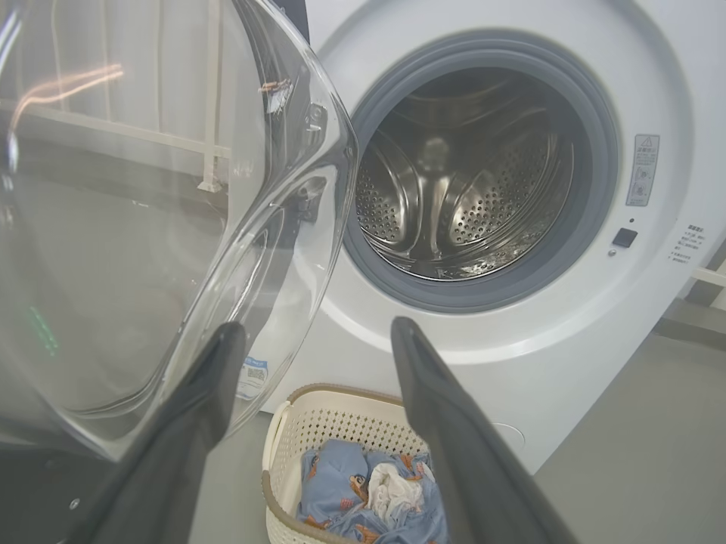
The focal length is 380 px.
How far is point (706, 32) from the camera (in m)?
0.328
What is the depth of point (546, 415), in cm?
55.4
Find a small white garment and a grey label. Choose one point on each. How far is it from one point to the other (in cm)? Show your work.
Small white garment: pixel (393, 492), depth ≈ 48.4 cm
Grey label: pixel (646, 142), depth ≈ 39.1 cm
Offset in the image plane ≈ 50.1 cm
Depth offset = 48.4 − 39.1 = 9.3 cm
Distance = √(offset in the image plane² + depth offset²) = √(50.1² + 9.3²) = 51.0 cm
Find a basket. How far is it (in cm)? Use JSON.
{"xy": [326, 412], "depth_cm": 57.8}
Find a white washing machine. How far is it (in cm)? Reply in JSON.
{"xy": [575, 125], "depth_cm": 39.9}
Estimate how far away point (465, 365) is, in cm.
53.3
